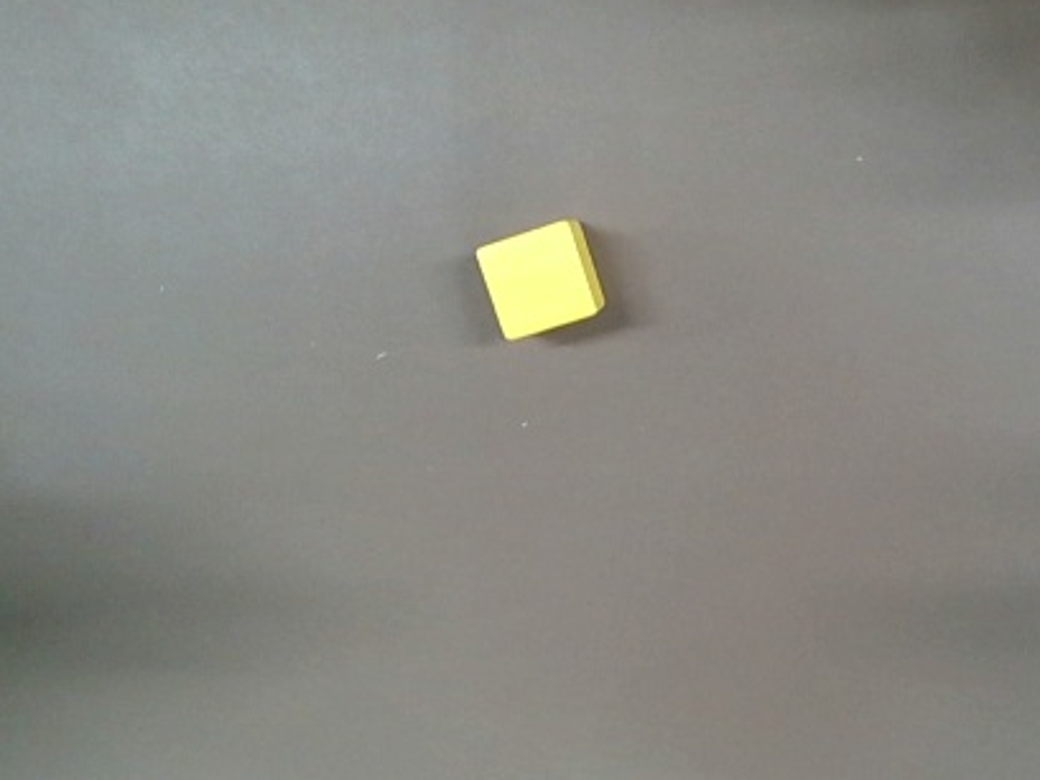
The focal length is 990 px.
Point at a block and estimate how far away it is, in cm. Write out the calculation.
Pixel: (539, 281)
Edges: (491, 298), (595, 263)
Size in pixels = √((595 - 491)² + (298 - 263)²) = 110 px
True size ≈ 5.6 cm
Distance = focal length × true size / size in pixels = 990 × 5.6 / 110 = 50.4 cm
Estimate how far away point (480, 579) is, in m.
0.588
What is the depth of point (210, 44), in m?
0.524
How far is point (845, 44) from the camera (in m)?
0.507
